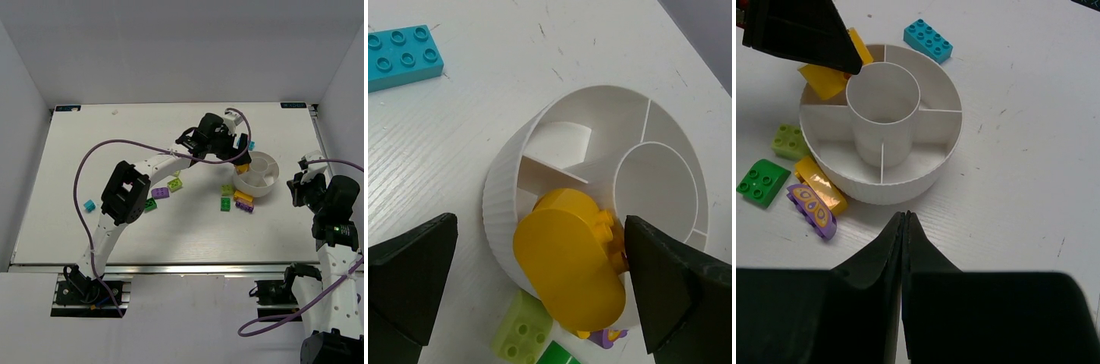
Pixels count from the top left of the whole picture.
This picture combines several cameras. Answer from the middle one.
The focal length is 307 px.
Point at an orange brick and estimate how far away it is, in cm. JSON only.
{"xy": [567, 261], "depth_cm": 13.0}
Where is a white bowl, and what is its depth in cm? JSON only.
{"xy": [504, 191], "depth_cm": 16.2}
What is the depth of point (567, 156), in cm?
27.5
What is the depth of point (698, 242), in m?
0.219
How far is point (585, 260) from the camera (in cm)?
12.8
